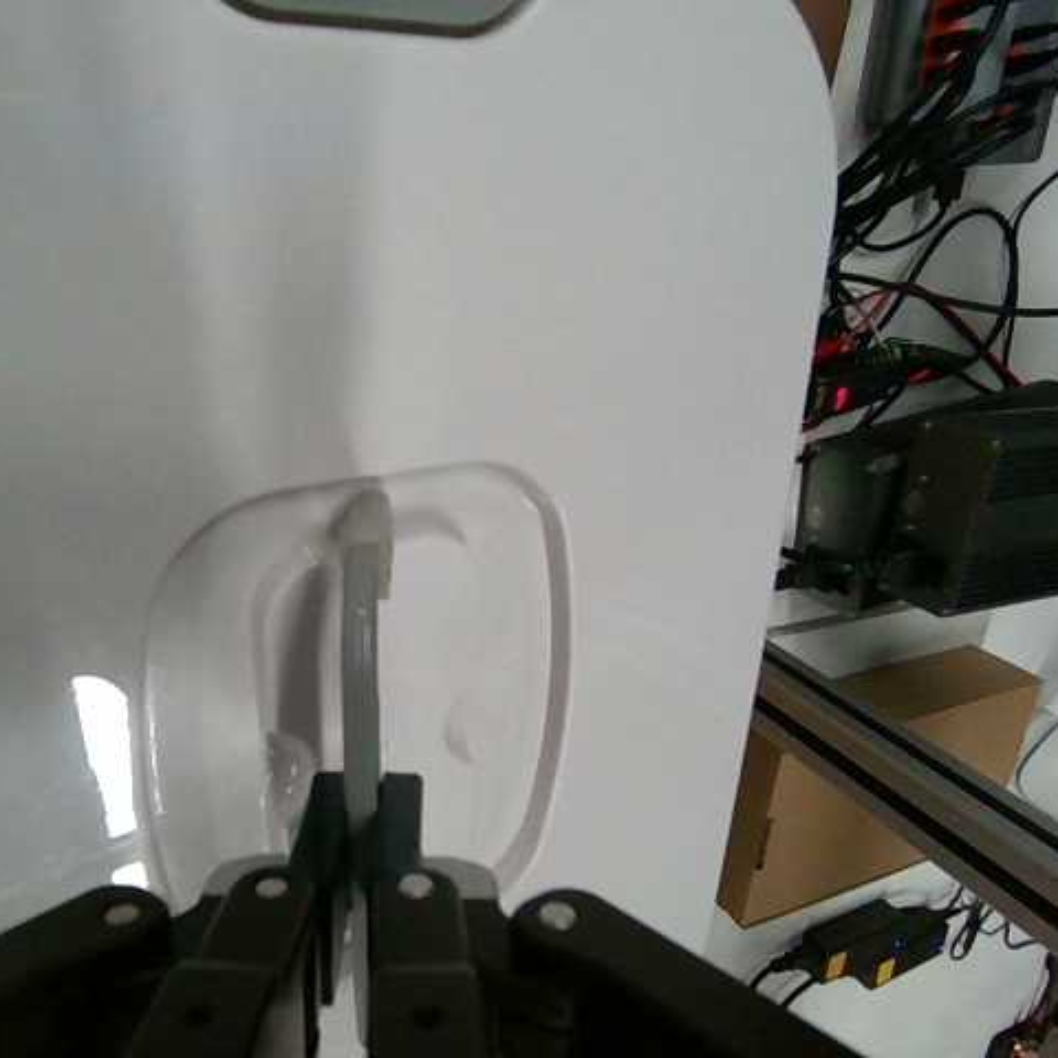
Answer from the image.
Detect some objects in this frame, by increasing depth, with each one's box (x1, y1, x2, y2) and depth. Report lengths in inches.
- clear plastic tray: [143, 465, 571, 906]; 7.2 in
- cardboard box: [719, 646, 1040, 926]; 26.1 in

